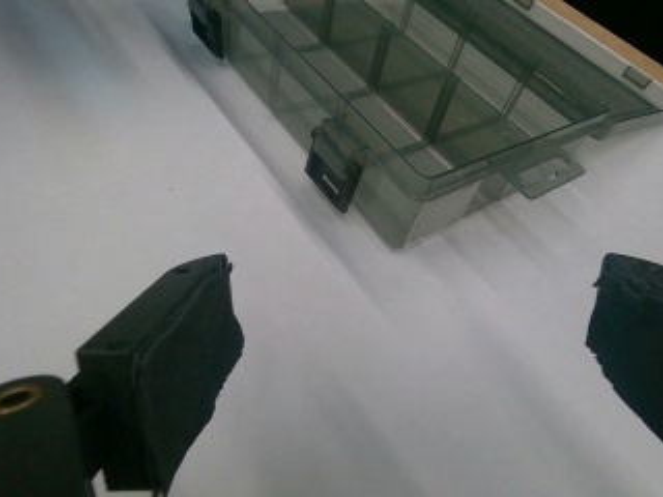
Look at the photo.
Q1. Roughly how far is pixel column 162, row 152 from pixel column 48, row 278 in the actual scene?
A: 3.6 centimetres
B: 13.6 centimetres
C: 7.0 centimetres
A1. C

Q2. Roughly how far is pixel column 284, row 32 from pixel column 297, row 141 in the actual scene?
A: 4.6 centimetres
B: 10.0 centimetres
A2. B

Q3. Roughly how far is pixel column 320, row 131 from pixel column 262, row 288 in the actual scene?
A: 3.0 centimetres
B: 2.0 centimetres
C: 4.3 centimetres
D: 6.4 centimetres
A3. D

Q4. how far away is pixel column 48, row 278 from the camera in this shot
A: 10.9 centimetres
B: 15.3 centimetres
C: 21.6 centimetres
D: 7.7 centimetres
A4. B

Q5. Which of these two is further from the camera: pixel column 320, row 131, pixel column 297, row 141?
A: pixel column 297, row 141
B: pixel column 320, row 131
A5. A

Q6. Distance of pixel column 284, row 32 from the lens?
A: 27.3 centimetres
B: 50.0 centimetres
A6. A

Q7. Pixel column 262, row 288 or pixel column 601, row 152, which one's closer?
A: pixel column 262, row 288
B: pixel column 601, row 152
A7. A

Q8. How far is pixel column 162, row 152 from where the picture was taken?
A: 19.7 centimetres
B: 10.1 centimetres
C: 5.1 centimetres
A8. A

